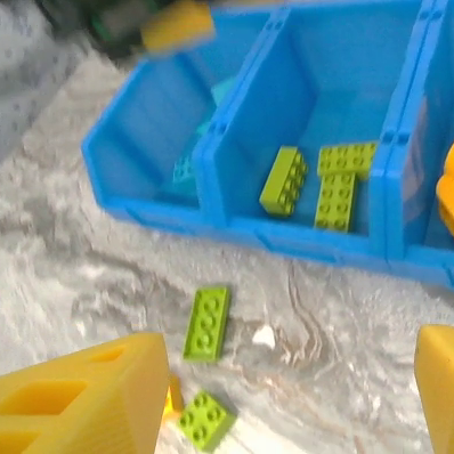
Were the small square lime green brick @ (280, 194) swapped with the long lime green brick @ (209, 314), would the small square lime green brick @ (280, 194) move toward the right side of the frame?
no
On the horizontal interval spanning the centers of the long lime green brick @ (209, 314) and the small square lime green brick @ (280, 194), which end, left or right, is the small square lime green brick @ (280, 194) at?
right
